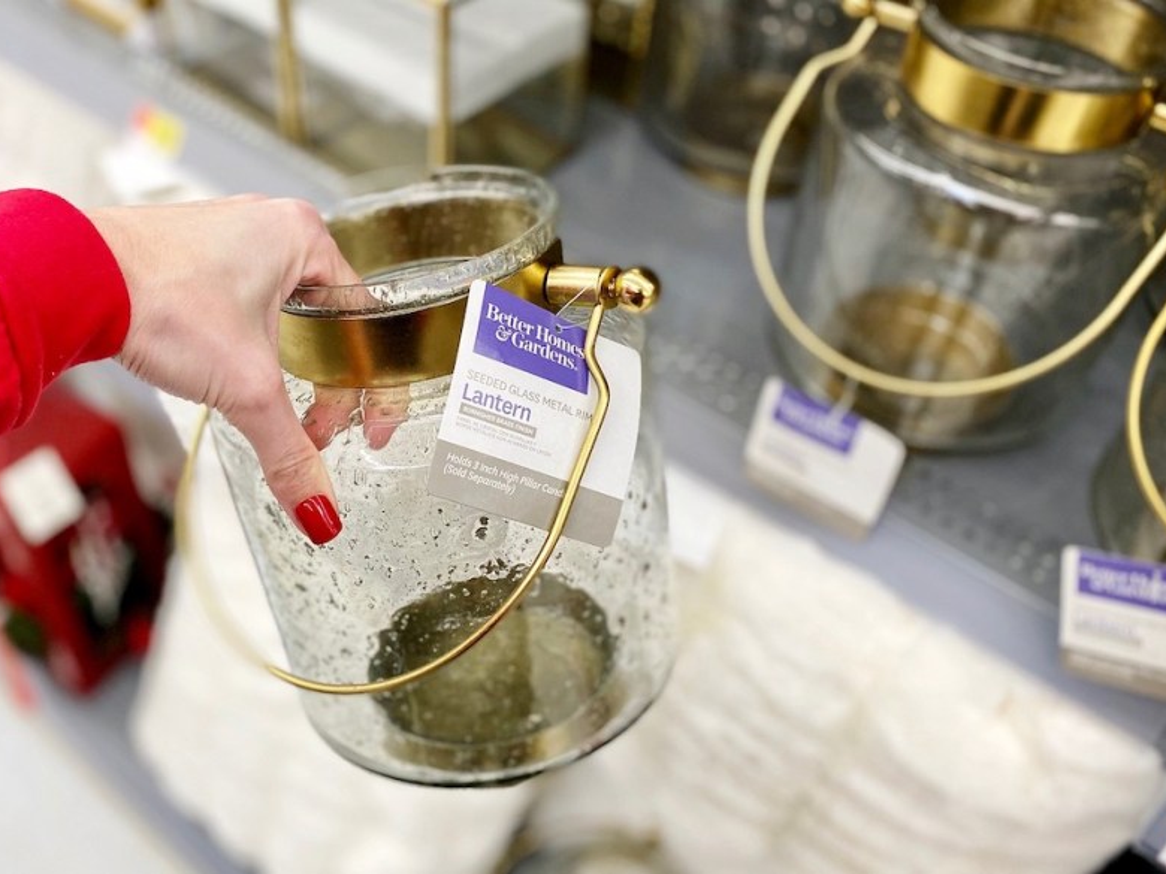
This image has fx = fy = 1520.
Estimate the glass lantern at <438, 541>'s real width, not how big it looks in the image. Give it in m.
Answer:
0.185
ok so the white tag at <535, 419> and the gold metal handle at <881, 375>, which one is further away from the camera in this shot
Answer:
gold metal handle
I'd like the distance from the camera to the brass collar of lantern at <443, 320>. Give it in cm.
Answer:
49.2
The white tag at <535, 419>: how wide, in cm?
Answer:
7.2
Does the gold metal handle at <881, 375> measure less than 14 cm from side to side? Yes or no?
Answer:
no
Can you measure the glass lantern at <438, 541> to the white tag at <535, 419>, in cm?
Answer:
6.7
